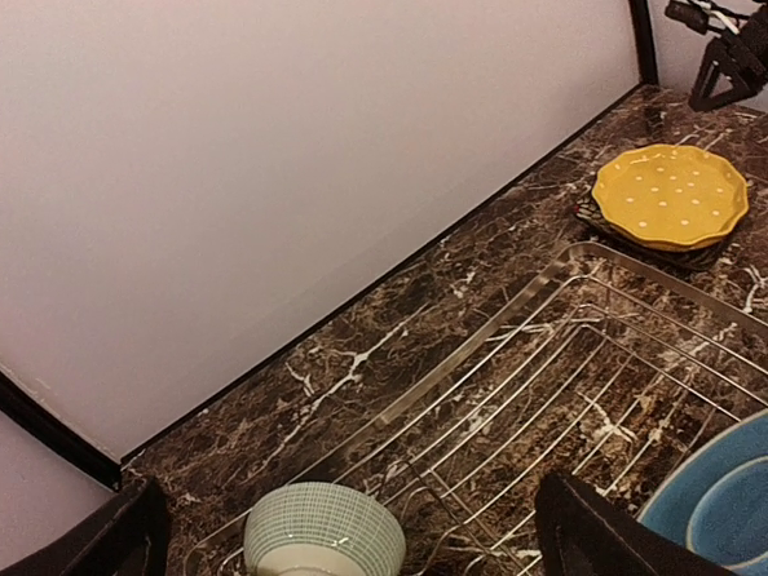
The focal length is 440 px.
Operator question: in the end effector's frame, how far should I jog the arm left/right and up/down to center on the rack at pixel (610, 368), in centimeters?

23.8 cm right and 13.6 cm down

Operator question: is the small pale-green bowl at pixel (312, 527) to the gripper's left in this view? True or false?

True

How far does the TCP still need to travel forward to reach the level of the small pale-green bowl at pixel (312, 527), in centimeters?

~8.5 cm

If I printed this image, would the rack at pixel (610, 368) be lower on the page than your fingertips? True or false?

False

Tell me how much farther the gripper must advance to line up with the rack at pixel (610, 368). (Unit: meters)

~0.216 m

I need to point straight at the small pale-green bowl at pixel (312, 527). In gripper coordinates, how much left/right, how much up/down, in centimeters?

2.1 cm left and 14.6 cm down

